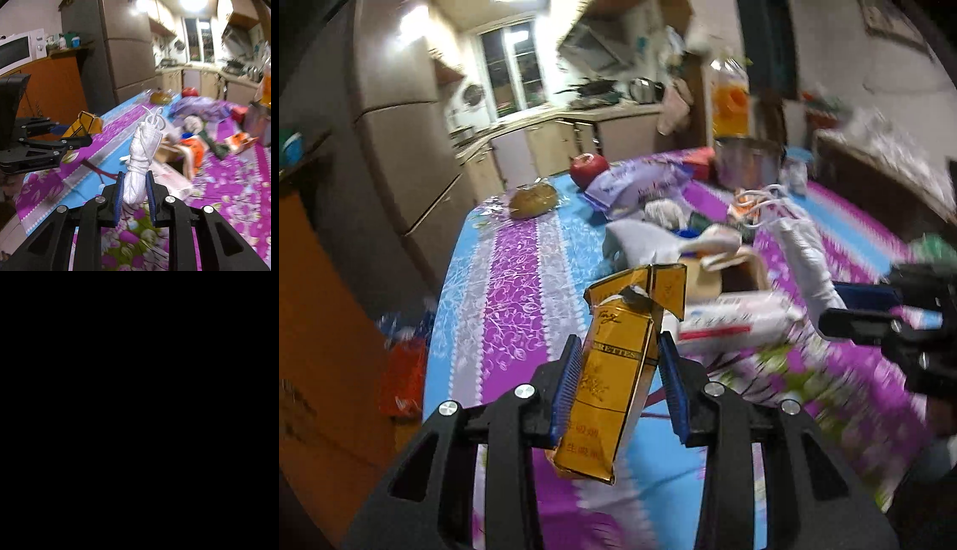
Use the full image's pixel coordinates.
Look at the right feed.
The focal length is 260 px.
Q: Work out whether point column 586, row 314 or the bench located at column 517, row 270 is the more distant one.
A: The bench located at column 517, row 270.
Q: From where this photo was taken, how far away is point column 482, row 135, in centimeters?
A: Roughly 228.8 cm.
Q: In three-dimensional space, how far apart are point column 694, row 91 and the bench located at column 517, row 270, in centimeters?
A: Roughly 145.1 cm.
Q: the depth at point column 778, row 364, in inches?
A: Roughly 7.4 in.
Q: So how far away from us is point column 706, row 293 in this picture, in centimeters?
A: Roughly 22.9 cm.
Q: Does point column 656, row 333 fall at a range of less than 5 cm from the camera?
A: No.
